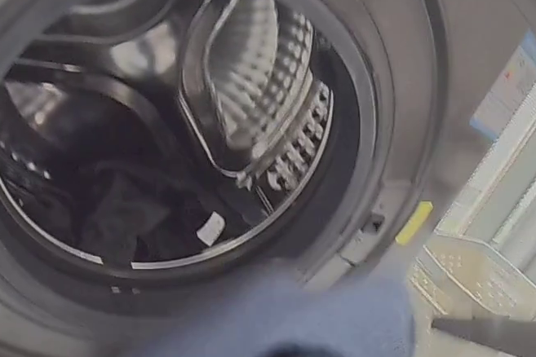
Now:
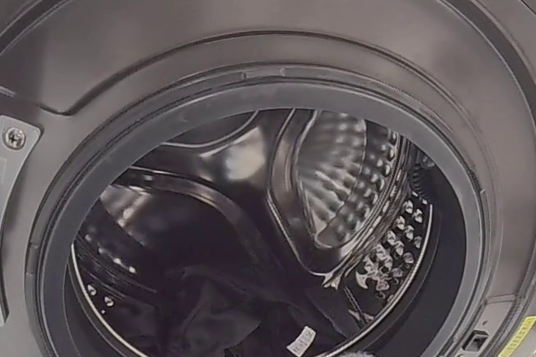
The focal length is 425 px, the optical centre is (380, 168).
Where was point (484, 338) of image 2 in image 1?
[382, 222]
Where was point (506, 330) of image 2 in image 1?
[403, 215]
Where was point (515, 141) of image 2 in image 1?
[408, 27]
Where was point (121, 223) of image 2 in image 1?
[34, 126]
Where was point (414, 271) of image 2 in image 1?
[317, 161]
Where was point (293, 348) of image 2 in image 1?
[202, 235]
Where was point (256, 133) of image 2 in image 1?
[166, 28]
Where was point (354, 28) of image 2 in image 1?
out of view
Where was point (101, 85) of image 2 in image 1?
out of view
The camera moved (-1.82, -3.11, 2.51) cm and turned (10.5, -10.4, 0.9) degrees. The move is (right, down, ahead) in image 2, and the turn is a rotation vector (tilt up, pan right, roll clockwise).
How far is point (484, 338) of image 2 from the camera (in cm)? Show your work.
In image 1: (382, 222)
Lens distortion: too large to triangulate
Depth ≈ 38.0 cm
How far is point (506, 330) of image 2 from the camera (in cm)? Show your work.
In image 1: (403, 215)
Lens distortion: too large to triangulate
Depth ≈ 38.4 cm
